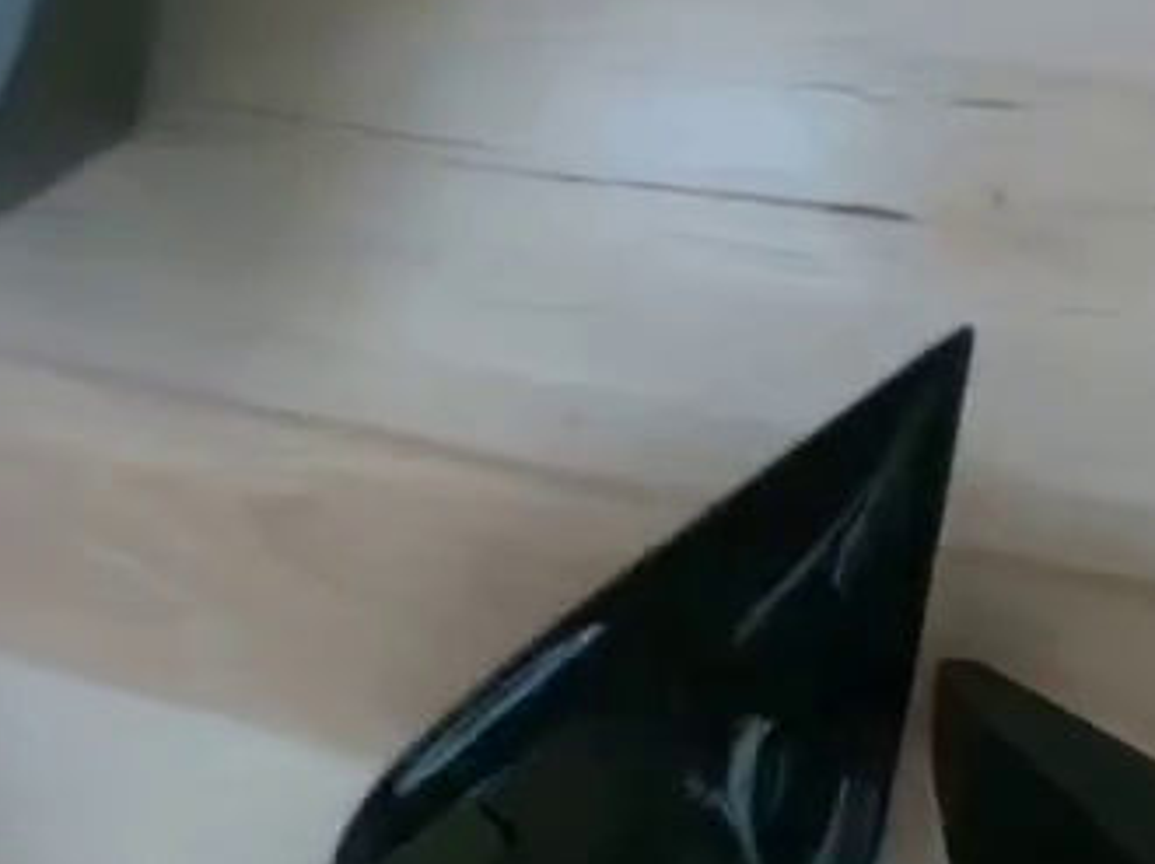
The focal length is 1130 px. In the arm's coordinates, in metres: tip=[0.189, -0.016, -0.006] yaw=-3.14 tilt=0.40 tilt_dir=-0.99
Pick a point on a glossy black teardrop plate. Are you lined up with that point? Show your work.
Glossy black teardrop plate: pixel (743, 645)
Spot straight below the gripper: (809, 699)
Gap right in the picture ≈ -0.006 m
Gap up in the picture ≈ 0.006 m
Picture right, in the arm's axes = (cos(yaw), sin(yaw)) = (cos(-3.14), sin(-3.14)) = (-1.000, -0.002)
Picture up, in the arm's axes = (-sin(yaw), cos(yaw)) = (0.002, -1.000)
Move = gap right × picture right + gap up × picture up = -0.006 × (-1.000, -0.002) + 0.006 × (0.002, -1.000) = (0.006, -0.006) m
Target = tip + move = (0.189, -0.016) + (0.006, -0.006) = (0.195, -0.022) m
Distance to move = √(0.006² + (-0.006)²) = 0.008 m
Lined up (within 0.02 m)? 0.008 < 0.02, so yes
